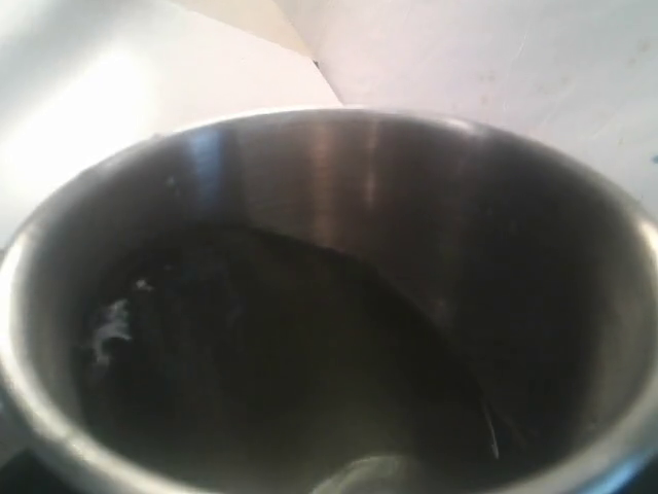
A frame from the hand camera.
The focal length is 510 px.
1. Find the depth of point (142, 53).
~70.4 centimeters
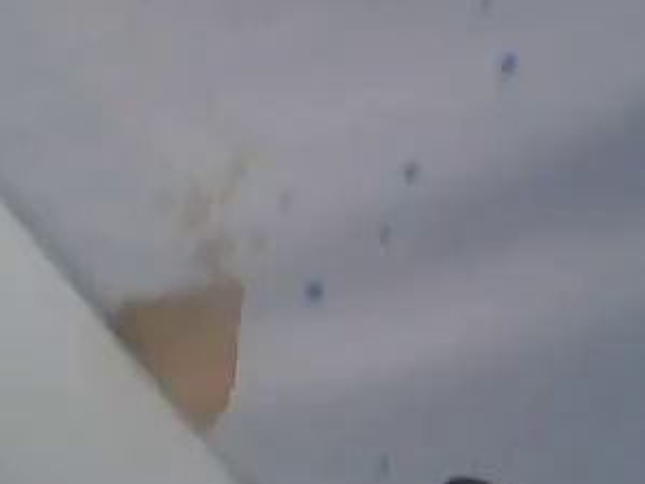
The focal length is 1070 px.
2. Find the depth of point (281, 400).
~68.9 centimeters
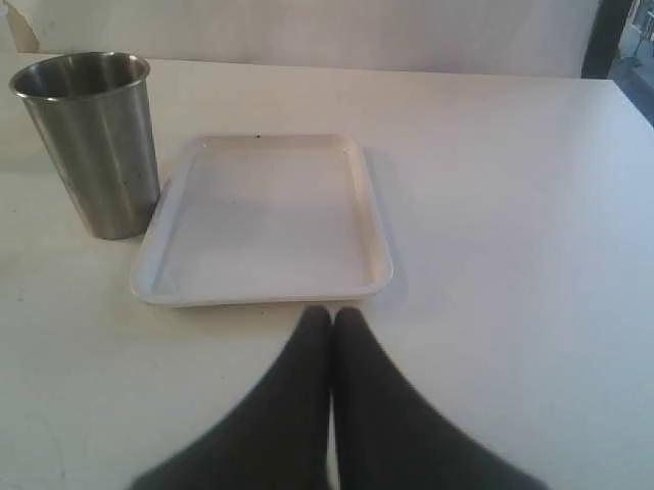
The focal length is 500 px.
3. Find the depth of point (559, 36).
~67.3 centimeters
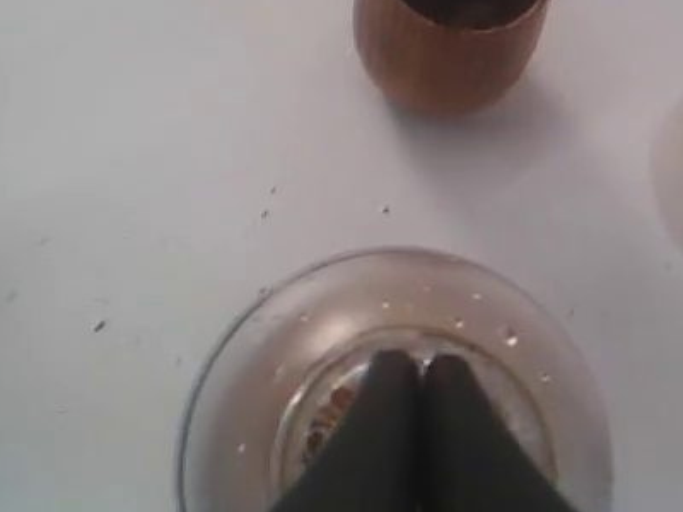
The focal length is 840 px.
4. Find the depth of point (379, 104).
~35.7 centimeters
